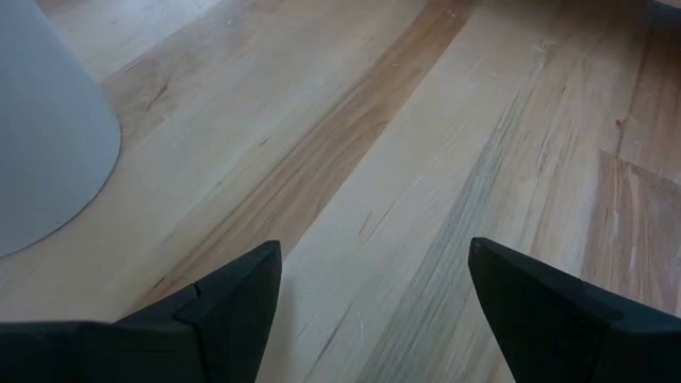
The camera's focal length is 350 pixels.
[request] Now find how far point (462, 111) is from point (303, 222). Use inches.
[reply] Around 3.7 in, point to point.
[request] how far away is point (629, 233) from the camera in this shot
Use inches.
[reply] Its depth is about 5.3 in.
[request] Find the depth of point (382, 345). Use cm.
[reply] That's 11.3 cm.
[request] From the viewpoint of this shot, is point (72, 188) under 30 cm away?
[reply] Yes.
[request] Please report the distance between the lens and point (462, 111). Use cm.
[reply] 16.4 cm from the camera.
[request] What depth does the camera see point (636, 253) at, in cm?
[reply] About 13.1 cm.
